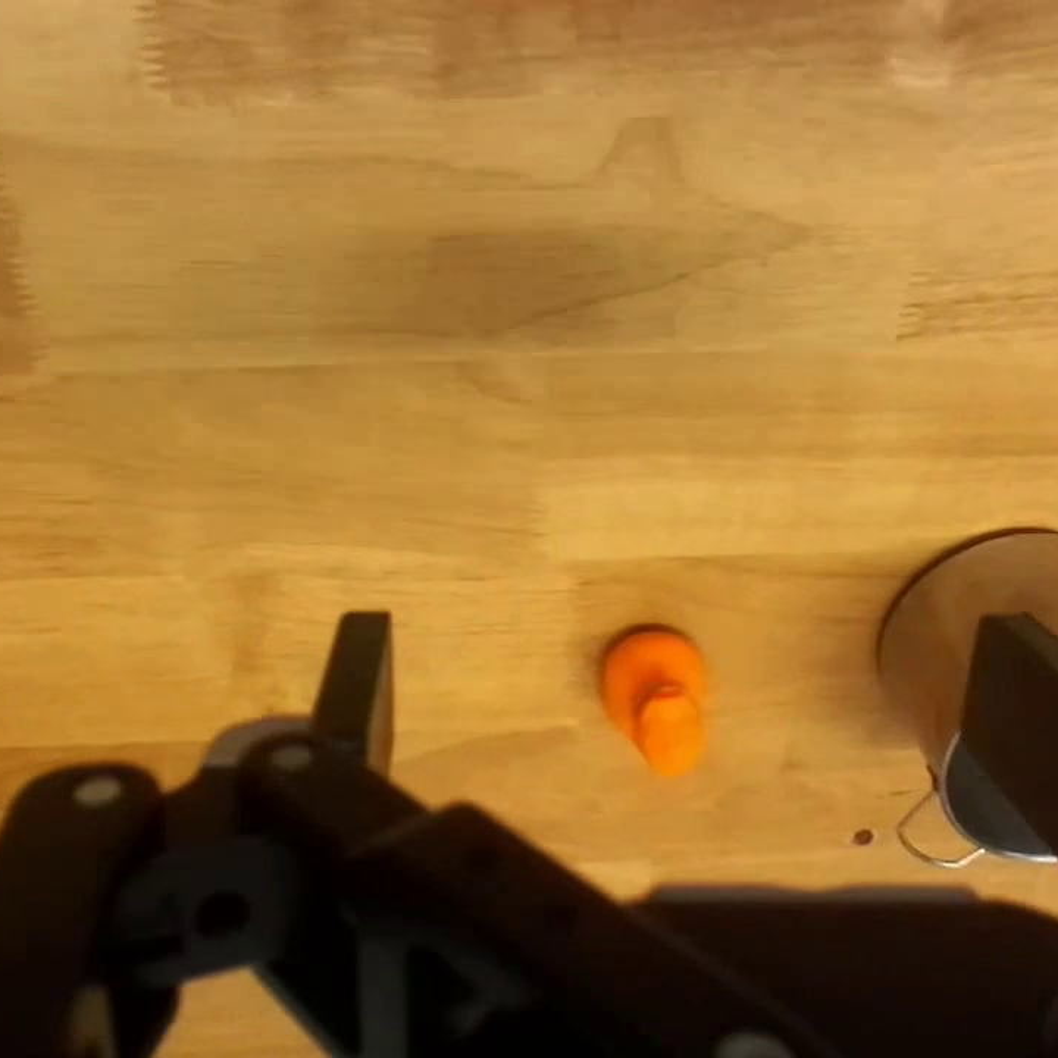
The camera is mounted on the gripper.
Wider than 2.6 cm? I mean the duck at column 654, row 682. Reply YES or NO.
YES.
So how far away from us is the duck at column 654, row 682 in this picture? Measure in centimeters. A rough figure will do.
Maybe 37 cm.
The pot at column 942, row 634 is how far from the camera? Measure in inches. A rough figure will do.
Its depth is about 14 in.
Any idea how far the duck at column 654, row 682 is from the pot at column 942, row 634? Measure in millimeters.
Roughly 95 mm in a straight line.
